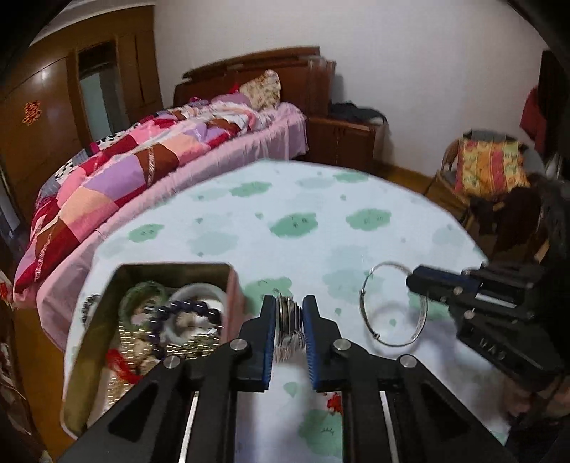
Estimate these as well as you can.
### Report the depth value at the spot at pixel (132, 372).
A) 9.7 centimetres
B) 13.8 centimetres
B

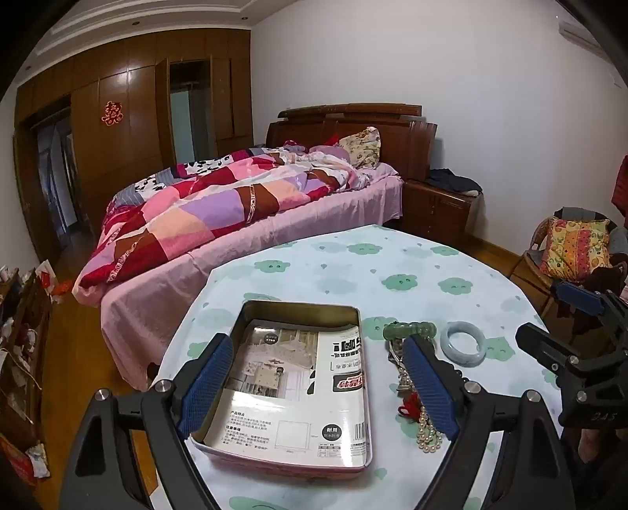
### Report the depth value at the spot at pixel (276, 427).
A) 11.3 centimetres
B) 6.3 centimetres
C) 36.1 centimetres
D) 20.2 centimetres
D

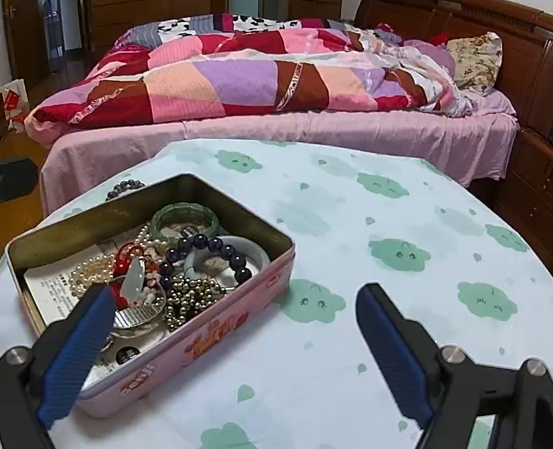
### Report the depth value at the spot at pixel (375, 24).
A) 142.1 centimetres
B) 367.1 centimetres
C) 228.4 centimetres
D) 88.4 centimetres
C

